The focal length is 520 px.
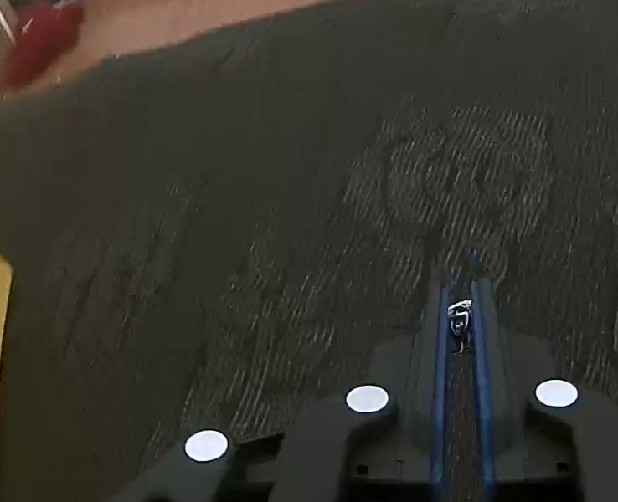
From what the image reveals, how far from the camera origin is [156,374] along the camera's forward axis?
203 millimetres

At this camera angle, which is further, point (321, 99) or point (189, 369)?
point (321, 99)

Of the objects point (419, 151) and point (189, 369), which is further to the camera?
point (419, 151)

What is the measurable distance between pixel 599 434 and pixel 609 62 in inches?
8.90

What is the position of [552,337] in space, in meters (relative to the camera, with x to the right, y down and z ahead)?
(0.084, 0.033, 0.167)

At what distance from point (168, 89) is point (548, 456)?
0.918 ft

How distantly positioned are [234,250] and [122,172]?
0.091 m

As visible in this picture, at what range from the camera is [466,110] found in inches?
8.88

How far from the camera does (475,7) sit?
0.262 m

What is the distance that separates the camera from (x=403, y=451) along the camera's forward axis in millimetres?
77

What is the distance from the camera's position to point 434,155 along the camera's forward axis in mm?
217

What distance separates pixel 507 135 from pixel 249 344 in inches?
5.65

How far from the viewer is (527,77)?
0.743 feet

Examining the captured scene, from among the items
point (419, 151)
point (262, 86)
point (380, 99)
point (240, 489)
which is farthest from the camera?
point (262, 86)

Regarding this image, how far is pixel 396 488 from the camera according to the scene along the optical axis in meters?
0.073

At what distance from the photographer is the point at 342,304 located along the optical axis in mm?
196

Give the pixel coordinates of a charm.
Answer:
[460,317]

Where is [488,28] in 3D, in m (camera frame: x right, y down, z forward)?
(0.095, -0.123, 0.250)
